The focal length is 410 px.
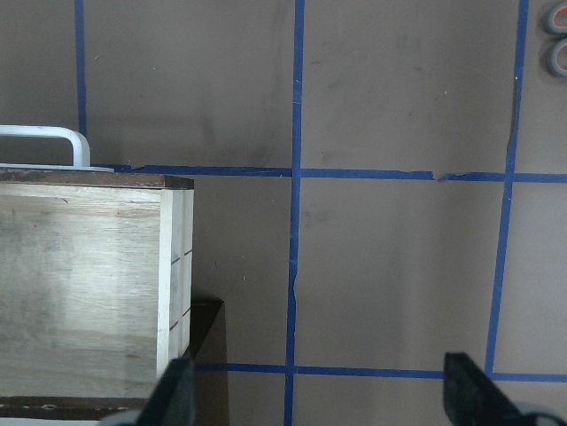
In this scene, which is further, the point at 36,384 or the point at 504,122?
the point at 504,122

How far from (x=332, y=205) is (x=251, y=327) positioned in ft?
0.583

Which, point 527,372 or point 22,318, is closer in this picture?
point 22,318

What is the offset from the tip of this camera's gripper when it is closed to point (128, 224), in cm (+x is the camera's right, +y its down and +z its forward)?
(-15.2, -4.8, 20.2)

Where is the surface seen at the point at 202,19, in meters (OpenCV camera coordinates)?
(-0.095, -0.209, 0.448)

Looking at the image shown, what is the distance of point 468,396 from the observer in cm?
12.6

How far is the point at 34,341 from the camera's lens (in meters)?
0.368

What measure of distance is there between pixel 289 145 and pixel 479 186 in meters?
0.221

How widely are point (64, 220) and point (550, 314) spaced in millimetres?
535

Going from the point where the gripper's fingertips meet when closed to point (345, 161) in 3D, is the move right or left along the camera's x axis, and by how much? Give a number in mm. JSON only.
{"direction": "right", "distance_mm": 54}

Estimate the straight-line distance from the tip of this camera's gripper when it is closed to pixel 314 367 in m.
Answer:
0.368

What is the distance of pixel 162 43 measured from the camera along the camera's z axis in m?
0.453

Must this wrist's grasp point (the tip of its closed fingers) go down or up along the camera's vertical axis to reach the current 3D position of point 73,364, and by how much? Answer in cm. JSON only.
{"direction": "down", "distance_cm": 7.9}

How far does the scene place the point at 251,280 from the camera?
490 mm

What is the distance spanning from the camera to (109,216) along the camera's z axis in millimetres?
361

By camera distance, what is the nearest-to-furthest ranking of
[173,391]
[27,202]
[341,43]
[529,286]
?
[173,391], [27,202], [341,43], [529,286]

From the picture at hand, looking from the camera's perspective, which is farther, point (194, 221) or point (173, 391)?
point (194, 221)

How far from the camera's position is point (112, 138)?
0.471m

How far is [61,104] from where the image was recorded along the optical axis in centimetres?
46.7

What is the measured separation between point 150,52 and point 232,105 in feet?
0.352

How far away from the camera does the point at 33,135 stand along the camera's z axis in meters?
0.328

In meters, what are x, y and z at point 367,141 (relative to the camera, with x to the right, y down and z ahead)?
(0.088, -0.077, 0.461)

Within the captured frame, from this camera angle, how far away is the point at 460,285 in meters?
0.482

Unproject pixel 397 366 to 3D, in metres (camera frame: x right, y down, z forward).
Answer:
(0.132, 0.190, 0.498)

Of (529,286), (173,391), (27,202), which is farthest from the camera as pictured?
(529,286)

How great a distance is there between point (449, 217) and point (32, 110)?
0.495 metres

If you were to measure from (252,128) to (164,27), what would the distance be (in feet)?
0.477
